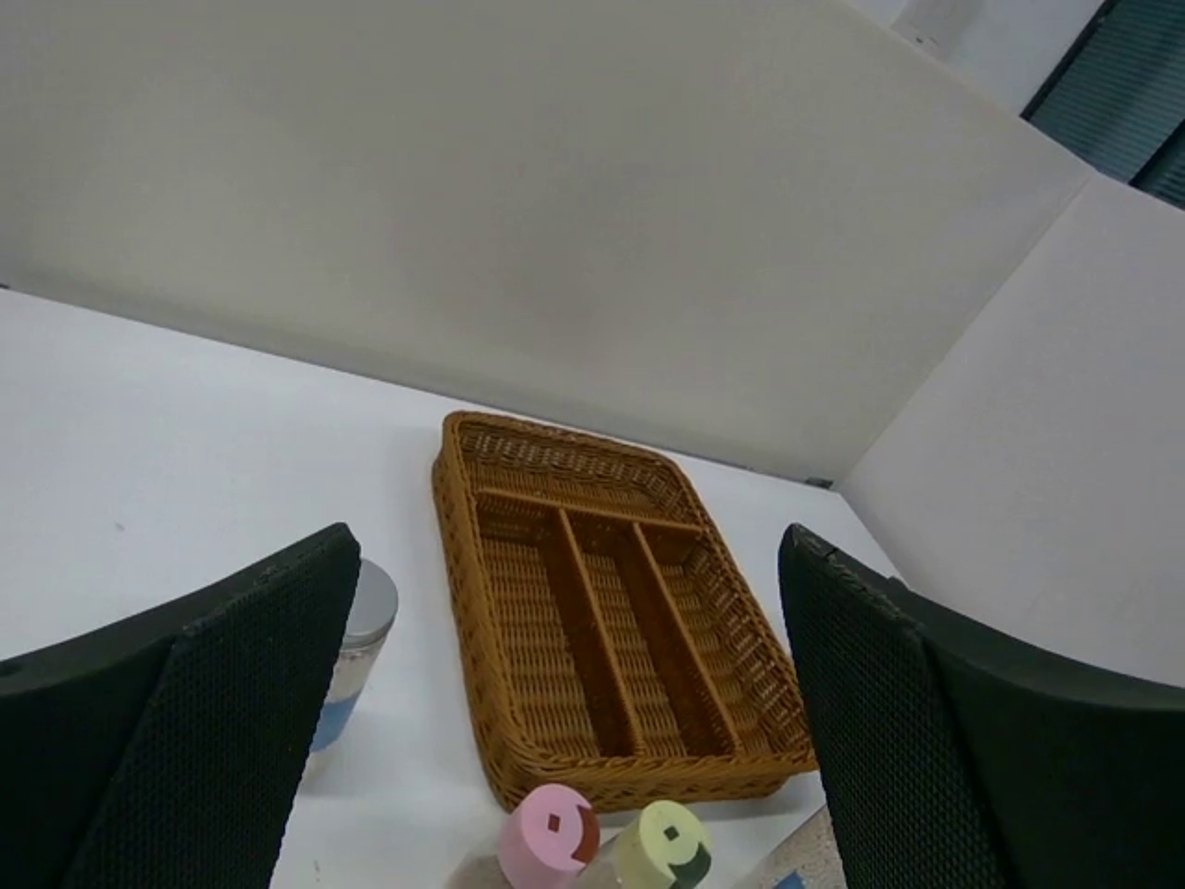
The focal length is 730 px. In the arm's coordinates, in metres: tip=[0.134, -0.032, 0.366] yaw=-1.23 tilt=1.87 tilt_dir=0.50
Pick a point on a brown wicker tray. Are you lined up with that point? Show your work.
Brown wicker tray: at (606, 699)
Where the gripper would land, going straight down: below the picture
Gap right in the picture ≈ 0.169 m
Gap up in the picture ≈ 0.259 m
Picture right, in the arm's axes = (cos(yaw), sin(yaw)) = (cos(-1.23), sin(-1.23)) = (0.334, -0.942)
Picture up, in the arm's axes = (-sin(yaw), cos(yaw)) = (0.942, 0.334)
Move = gap right · picture right + gap up · picture up = 0.169 · (0.334, -0.942) + 0.259 · (0.942, 0.334) = (0.300, -0.073) m
New position = tip + move = (0.134, -0.032) + (0.300, -0.073) = (0.434, -0.105) m
Distance to move = √(0.300² + (-0.073)²) = 0.309 m
Lined up (within 0.02 m)? 0.309 ≥ 0.02, so no
